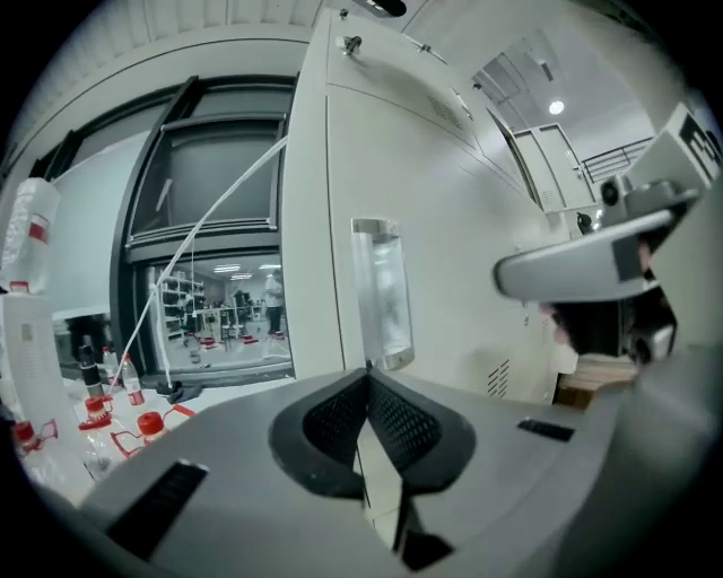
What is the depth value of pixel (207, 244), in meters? 0.624 m
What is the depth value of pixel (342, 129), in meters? 0.131 m
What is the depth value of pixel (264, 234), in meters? 0.728 m
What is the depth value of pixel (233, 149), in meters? 0.709 m
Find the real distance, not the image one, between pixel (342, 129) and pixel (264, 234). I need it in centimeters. 75.7 cm
